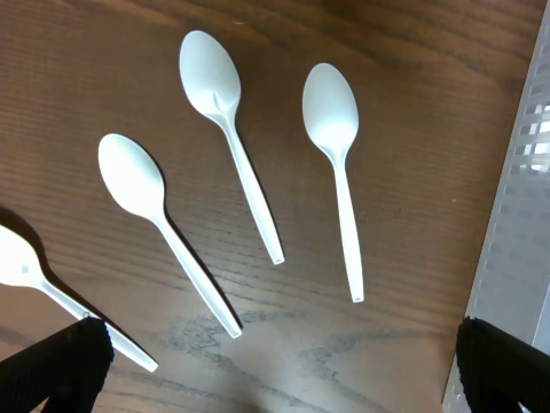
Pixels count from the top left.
Let me know the depth of the spot at pixel [103, 64].
a) 15.9 in
b) 25.3 in
c) 10.0 in

c) 10.0 in

Estimate the distance from the camera to the spot at pixel [532, 324].
a) 7.7 in
b) 11.1 in

a) 7.7 in

Can you tell how far the spot at pixel [12, 123] is from the camera?
a) 10.1 in
b) 34.2 in
c) 15.2 in
d) 22.8 in

a) 10.1 in

How far back from the lens is the spot at pixel [77, 73]?
a) 10.0 in
b) 6.4 in
c) 2.7 in
d) 4.1 in

a) 10.0 in

